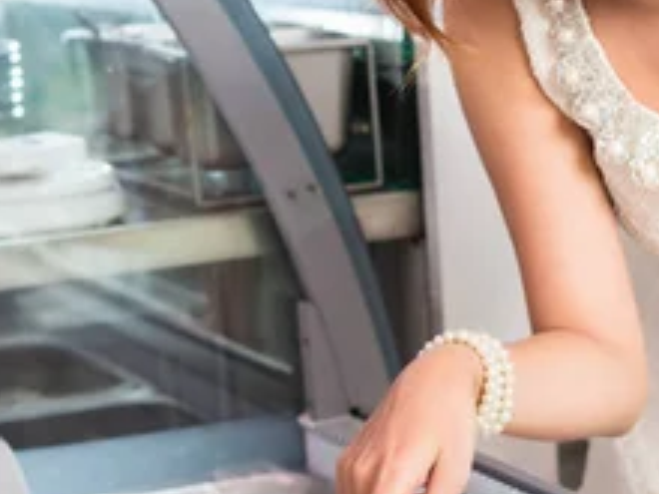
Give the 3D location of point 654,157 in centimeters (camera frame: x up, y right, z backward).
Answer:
(7, 27, -173)

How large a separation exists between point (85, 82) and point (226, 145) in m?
0.16

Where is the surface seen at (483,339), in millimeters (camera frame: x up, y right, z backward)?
(-68, 113, -1554)

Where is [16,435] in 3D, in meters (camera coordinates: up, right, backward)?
(-0.19, -0.32, -2.18)

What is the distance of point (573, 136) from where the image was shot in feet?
5.93

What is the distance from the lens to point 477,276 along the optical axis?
2.52 m

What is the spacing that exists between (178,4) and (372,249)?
0.51 meters

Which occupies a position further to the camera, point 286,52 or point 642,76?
point 286,52

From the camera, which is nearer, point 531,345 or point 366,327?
point 531,345

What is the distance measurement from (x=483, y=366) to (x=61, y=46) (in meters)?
0.80

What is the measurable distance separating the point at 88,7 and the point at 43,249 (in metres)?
0.25

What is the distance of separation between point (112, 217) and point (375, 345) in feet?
1.01

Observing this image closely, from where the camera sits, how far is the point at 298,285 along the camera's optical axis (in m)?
2.24

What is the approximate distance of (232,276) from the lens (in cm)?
224

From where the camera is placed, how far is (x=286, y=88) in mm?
2185

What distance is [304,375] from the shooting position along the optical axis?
7.32 feet

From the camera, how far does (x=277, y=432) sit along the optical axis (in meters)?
2.20

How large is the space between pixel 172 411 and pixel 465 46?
61 cm

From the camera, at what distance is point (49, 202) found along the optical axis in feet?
7.12

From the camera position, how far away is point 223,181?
2224 millimetres

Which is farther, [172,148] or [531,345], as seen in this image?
[172,148]
